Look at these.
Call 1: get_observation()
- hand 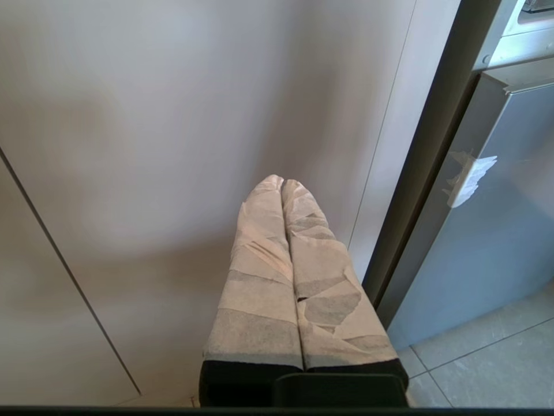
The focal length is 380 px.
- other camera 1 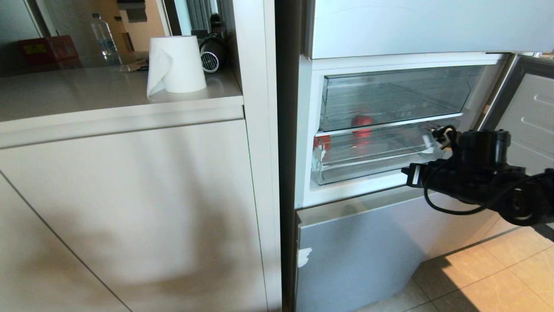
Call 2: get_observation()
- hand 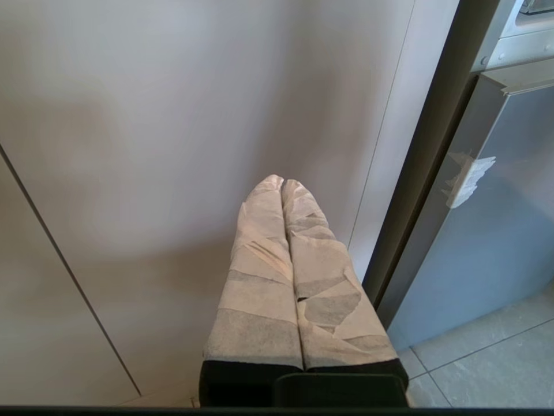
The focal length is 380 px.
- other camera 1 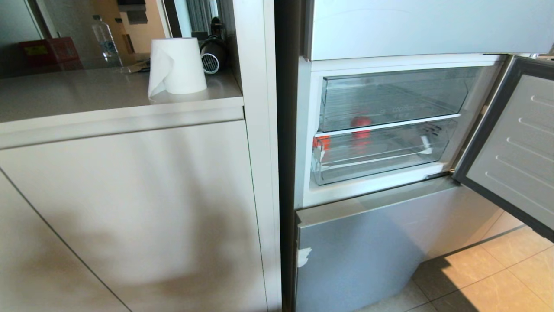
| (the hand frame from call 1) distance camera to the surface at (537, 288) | 1.18 metres. |
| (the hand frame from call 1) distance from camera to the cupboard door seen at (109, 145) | 0.36 metres. |
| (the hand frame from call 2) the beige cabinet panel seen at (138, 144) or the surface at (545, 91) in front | The beige cabinet panel seen at (138, 144). |
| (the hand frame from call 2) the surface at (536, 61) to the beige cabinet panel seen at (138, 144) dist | 0.54 metres. |
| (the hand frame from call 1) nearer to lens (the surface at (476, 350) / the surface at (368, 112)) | The surface at (368, 112). |
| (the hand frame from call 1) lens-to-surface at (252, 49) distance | 0.36 metres. |
